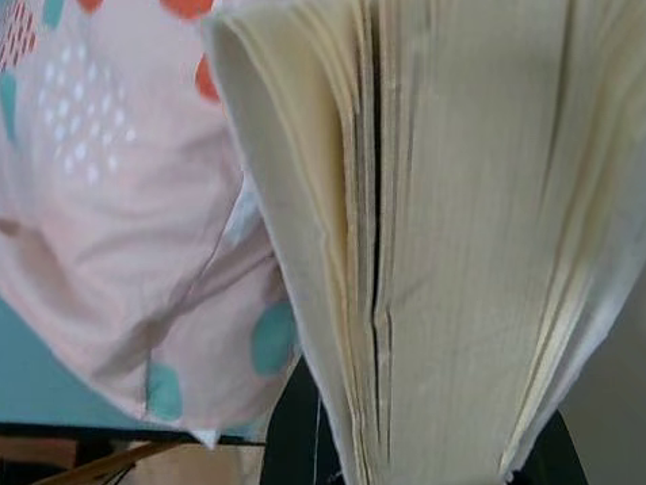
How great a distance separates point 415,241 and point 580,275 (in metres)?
0.02

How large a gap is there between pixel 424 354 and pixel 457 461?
0.046 feet

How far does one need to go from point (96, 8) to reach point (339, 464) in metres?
0.28

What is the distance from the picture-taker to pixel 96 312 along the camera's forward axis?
1.014ft

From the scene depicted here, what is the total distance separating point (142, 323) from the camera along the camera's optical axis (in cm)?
30.2

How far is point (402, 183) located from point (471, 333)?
0.02m

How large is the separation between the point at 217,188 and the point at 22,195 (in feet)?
0.51

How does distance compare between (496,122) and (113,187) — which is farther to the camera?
(113,187)

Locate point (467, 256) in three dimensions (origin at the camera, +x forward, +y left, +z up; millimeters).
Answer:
(60, -16, -2)

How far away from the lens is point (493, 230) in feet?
0.19

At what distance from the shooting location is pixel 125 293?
299 millimetres

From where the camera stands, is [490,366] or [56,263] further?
[56,263]

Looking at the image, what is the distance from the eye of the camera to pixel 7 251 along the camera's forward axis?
35.5cm

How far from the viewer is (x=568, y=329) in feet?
0.20

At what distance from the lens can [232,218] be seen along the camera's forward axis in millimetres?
279

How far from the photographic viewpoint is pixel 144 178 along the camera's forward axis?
0.28m

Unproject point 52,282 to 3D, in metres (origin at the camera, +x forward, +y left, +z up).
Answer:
(0.326, 0.157, -0.023)

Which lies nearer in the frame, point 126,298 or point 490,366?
point 490,366

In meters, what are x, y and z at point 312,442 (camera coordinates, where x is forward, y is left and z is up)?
(0.073, 0.001, -0.026)

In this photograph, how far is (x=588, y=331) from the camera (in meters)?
0.06
